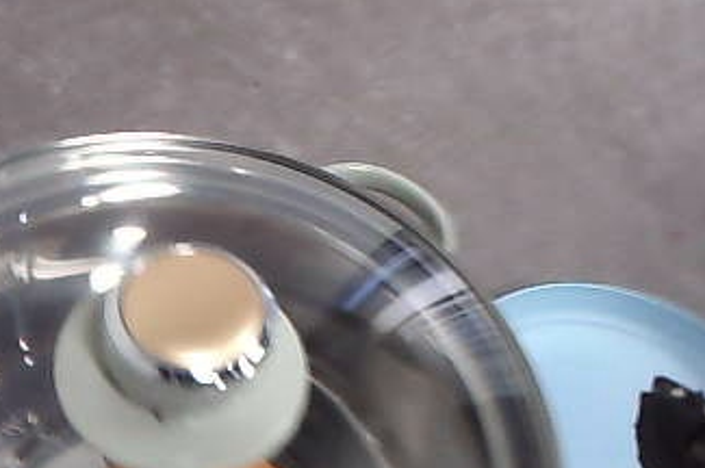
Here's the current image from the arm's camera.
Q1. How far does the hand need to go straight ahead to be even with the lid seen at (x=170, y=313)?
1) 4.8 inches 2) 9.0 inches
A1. 1

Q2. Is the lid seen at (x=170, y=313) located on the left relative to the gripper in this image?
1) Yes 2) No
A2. 1

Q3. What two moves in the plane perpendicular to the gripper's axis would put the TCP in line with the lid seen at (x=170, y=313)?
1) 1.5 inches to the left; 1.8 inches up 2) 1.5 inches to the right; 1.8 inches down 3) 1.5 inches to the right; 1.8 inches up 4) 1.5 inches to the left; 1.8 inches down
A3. 4

